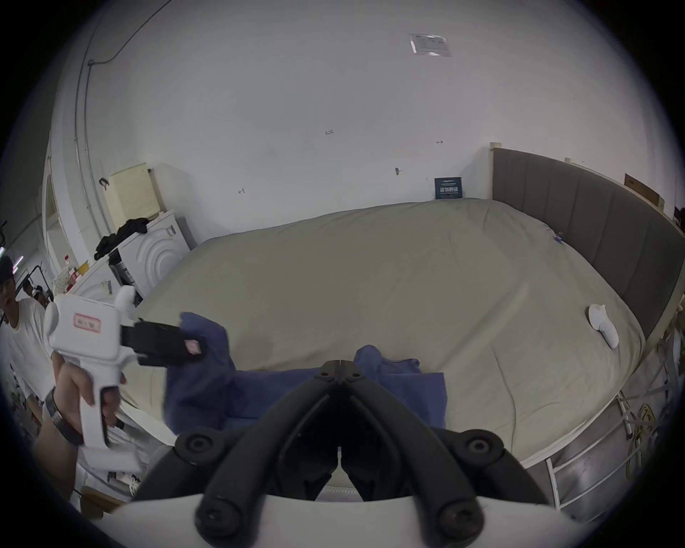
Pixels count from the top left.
> Measure the straight-line distance from the surface at (249, 204) to the surface at (480, 277). (Unit: inches)
52.0
> The surface at (249, 204) and the surface at (363, 341): which is further from the camera?
surface at (249, 204)
> So how far away from us is the surface at (285, 250) in this picture? (Unit: inches)
32.2
